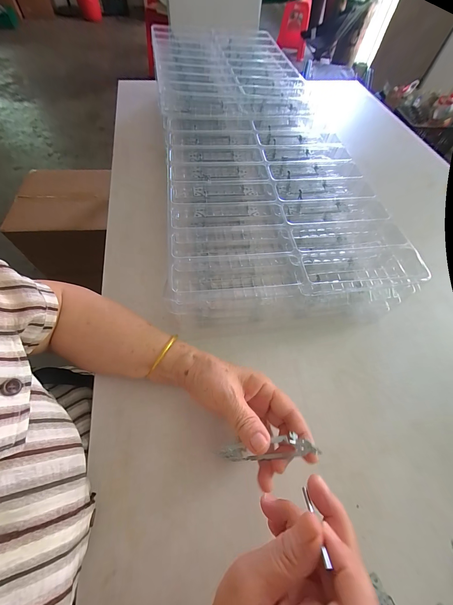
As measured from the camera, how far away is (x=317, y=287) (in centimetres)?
32.7

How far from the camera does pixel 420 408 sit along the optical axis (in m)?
0.331

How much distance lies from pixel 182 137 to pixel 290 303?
391 millimetres

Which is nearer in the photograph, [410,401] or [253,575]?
[253,575]

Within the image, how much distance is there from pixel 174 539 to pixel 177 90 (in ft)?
2.425

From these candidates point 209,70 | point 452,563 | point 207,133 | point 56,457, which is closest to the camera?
point 56,457

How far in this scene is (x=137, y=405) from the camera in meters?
0.316

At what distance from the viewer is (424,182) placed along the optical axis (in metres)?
0.580

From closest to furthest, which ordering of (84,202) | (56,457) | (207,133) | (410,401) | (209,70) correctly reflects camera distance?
(56,457) → (410,401) → (207,133) → (209,70) → (84,202)

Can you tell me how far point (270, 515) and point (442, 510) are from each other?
0.233m

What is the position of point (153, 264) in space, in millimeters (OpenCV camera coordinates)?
(-133, -69, 432)

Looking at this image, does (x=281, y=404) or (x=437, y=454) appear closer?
(x=281, y=404)

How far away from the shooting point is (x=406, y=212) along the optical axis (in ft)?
1.821

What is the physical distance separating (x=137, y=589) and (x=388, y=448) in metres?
0.321

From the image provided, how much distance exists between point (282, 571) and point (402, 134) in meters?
0.916

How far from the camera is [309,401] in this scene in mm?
332

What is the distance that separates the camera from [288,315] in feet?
1.162

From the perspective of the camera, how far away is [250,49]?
0.594 meters

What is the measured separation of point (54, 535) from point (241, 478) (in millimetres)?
184

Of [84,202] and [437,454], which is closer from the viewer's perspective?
[437,454]

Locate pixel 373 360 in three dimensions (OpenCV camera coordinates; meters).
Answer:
(0.226, 0.089, 0.365)

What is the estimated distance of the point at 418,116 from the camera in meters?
1.666

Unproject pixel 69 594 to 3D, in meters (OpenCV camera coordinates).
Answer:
(-0.112, 0.209, 0.169)
